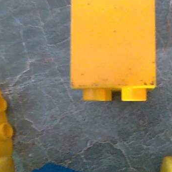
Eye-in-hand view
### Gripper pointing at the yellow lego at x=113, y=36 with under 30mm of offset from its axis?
No.

